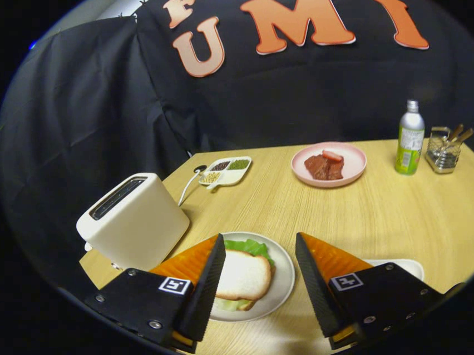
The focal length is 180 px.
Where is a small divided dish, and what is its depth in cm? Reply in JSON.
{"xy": [230, 175], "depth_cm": 55.1}
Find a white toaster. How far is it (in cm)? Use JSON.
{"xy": [133, 224], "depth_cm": 24.3}
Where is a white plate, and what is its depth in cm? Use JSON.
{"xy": [279, 281], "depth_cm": 21.5}
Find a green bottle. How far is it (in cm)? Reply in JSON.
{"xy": [410, 139], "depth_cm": 29.1}
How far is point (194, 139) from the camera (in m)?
1.033
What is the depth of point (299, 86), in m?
0.614
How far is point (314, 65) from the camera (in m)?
0.540
